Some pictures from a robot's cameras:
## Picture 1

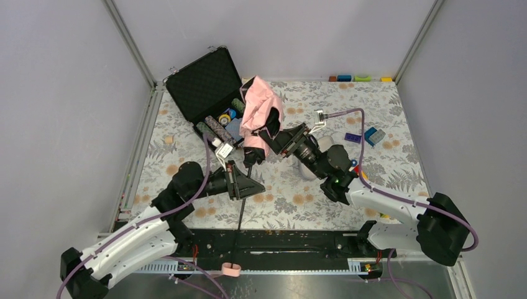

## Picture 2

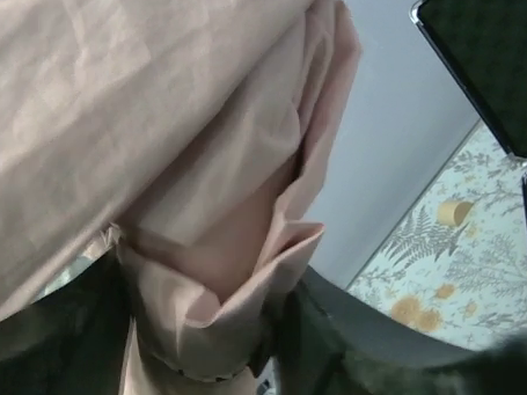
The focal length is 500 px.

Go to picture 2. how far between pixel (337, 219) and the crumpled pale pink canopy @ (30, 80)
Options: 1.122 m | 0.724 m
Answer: 0.724 m
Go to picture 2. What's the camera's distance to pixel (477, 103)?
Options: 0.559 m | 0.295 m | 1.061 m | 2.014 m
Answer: 0.559 m
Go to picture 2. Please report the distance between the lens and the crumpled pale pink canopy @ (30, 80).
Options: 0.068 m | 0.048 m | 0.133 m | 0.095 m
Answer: 0.095 m
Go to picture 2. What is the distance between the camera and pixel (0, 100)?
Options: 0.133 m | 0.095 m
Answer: 0.095 m
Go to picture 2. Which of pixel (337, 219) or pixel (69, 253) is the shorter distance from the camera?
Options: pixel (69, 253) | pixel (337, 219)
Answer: pixel (69, 253)
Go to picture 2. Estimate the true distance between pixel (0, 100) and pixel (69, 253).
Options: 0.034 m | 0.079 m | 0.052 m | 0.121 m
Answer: 0.034 m
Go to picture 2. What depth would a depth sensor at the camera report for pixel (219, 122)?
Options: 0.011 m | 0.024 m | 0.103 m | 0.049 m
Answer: 0.103 m
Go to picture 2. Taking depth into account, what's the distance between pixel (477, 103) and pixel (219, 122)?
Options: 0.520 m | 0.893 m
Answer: 0.520 m
